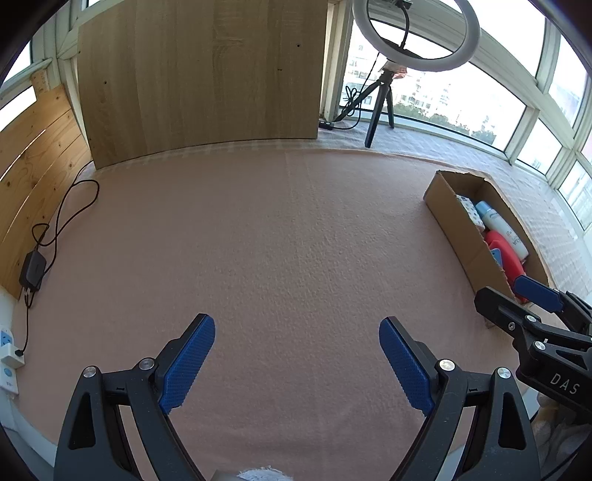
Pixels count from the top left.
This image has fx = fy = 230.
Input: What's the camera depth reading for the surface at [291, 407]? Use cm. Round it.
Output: roughly 18 centimeters
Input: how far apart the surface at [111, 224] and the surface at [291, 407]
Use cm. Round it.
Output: roughly 37 centimeters
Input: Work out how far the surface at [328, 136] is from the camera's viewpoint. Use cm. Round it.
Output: roughly 46 centimeters
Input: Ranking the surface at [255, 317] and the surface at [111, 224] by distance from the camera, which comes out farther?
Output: the surface at [111, 224]
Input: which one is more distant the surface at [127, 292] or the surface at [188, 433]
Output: the surface at [127, 292]
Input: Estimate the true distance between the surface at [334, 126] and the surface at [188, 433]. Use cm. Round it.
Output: roughly 62 centimeters
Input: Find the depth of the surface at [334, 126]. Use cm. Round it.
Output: roughly 49 centimeters
